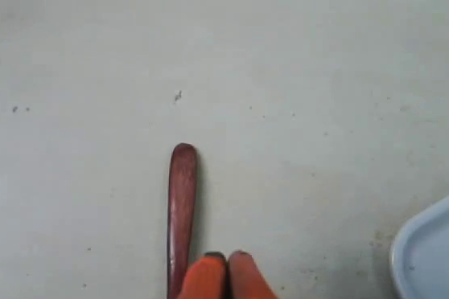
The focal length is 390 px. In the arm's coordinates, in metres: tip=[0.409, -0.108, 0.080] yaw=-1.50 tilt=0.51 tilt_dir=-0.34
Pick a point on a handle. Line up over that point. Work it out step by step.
Handle: at (183, 160)
Going straight down, the gripper lands at: (192, 254)
Gap right in the picture ≈ -0.005 m
Gap up in the picture ≈ 0.048 m
Picture right, in the arm's axes = (cos(yaw), sin(yaw)) = (cos(-1.50), sin(-1.50)) = (0.071, -0.997)
Picture up, in the arm's axes = (-sin(yaw), cos(yaw)) = (0.997, 0.071)
Move = gap right × picture right + gap up × picture up = -0.005 × (0.071, -0.997) + 0.048 × (0.997, 0.071) = (0.048, 0.008) m
New position = tip + move = (0.409, -0.108) + (0.048, 0.008) = (0.457, -0.100) m
Length of the move = √(0.048² + 0.008²) = 0.049 m
Lined up before moving (within 0.02 m)? 0.049 ≥ 0.02, so no
